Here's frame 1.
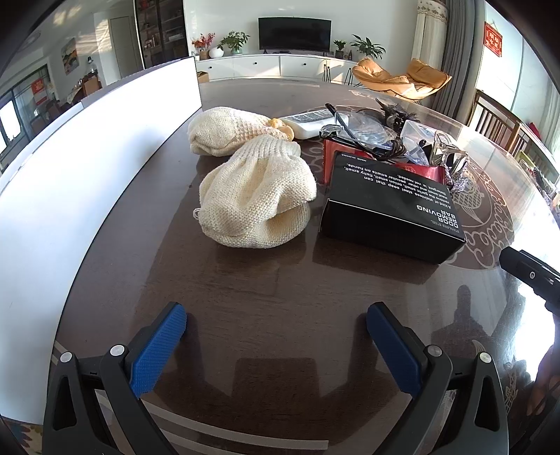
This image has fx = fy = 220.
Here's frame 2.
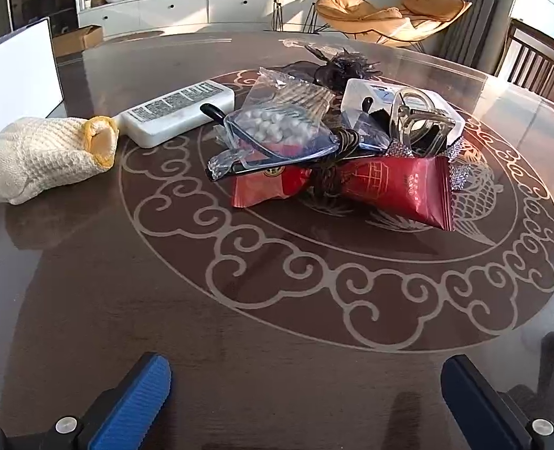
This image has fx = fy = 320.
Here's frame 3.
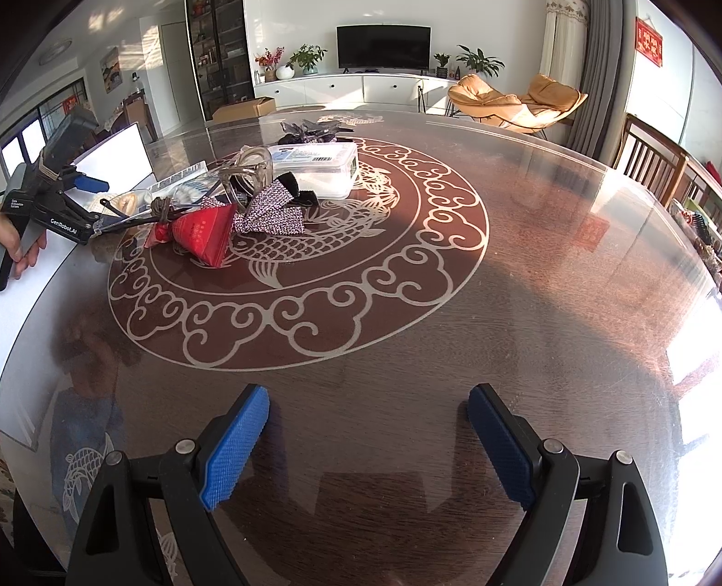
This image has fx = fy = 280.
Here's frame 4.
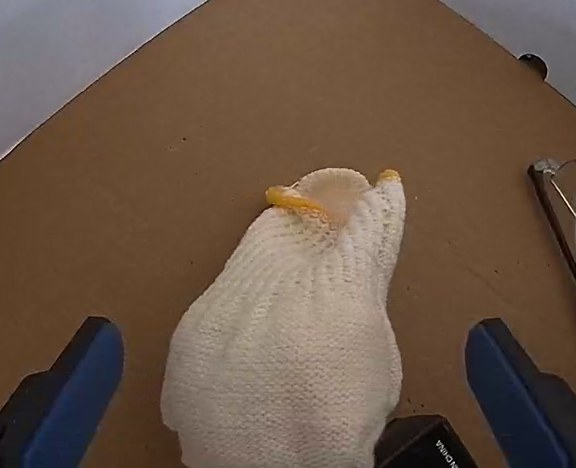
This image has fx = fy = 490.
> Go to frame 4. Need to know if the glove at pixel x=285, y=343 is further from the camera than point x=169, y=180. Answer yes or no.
No
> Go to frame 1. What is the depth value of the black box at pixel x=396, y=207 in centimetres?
11.4
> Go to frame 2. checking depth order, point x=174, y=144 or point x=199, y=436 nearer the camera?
point x=199, y=436
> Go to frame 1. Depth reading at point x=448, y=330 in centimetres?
10.1
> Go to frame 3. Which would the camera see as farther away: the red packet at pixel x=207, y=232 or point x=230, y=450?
red packet at pixel x=207, y=232
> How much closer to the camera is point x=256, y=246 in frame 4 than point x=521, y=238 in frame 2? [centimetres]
4.1
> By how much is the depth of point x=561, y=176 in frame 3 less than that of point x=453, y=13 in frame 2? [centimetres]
117.7
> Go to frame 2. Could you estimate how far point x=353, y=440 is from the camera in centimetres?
9.7
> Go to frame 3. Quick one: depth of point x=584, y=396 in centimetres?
10.8
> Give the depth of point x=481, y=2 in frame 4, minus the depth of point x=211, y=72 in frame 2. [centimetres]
-9.3
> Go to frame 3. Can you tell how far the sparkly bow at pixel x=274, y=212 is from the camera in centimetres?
18.5
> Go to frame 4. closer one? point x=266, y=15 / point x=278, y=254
point x=278, y=254
